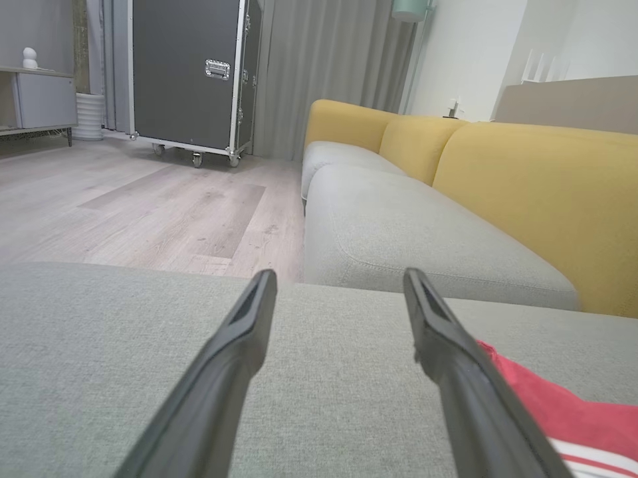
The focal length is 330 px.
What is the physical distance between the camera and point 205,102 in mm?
2342

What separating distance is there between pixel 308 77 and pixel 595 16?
245.7 cm

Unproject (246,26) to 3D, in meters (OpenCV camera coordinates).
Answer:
(-0.495, -1.466, 2.298)

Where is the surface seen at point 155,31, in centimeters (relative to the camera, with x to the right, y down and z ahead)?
(-106.2, -135.0, 217.2)

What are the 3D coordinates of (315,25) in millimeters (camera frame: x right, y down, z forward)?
(-33, -2078, 3208)

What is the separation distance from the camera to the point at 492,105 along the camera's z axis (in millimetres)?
1733

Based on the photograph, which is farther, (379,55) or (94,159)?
(379,55)

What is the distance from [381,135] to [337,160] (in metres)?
1.130

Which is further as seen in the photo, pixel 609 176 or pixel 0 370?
pixel 609 176

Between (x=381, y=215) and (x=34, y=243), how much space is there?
114.0 centimetres

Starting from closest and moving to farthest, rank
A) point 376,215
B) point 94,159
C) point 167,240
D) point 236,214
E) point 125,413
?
point 125,413
point 376,215
point 167,240
point 236,214
point 94,159

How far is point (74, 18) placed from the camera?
2.511 m

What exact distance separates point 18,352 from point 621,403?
1.615 ft

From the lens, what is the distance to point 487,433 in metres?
0.054

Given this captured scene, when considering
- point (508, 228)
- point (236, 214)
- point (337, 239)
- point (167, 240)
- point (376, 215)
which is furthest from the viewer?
point (236, 214)

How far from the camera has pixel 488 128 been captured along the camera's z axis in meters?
1.293

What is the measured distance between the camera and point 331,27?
3224 millimetres

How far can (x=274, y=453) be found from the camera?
0.185m

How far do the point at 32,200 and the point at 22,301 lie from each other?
150.3 centimetres

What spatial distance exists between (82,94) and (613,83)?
3.264 m

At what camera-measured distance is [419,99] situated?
9.631 feet

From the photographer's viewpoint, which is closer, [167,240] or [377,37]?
[167,240]

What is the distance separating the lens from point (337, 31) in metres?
3.239
